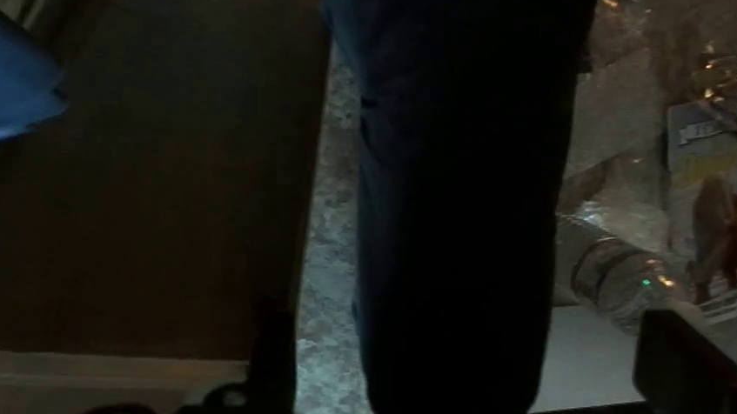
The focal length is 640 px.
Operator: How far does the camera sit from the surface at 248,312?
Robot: 1201 millimetres
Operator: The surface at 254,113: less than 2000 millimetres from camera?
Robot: yes
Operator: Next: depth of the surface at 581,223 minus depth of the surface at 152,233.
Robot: -554 millimetres
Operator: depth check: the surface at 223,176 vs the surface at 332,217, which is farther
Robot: the surface at 223,176
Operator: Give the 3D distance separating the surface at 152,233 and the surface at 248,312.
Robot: 232 millimetres
